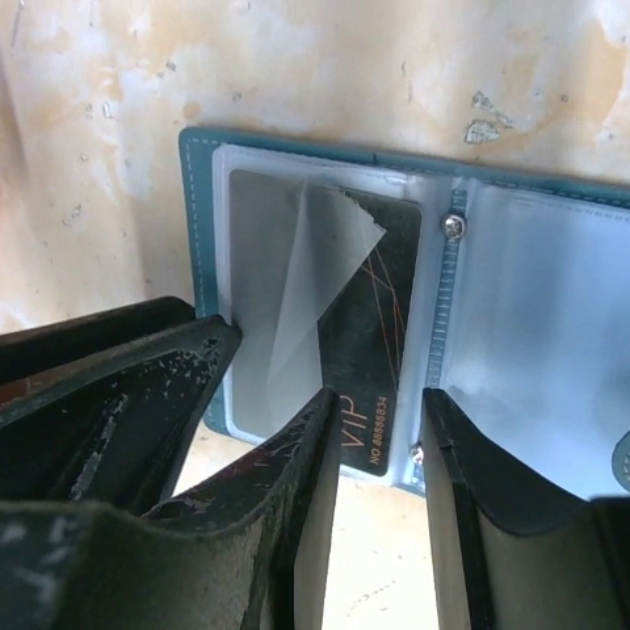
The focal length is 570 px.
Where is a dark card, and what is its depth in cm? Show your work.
Pixel: (361, 327)
Endpoints: (317, 326), (404, 338)
Apparent size = √((404 - 317)² + (338 - 326)²) = 88 px
Physical size ≈ 2.6 cm
Depth = focal length × physical size / apparent size = 570 × 2.6 / 88 = 16.8 cm
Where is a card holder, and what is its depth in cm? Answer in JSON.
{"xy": [572, 301], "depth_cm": 14.1}
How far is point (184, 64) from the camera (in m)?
0.156
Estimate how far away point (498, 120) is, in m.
0.135
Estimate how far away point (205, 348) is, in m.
0.161
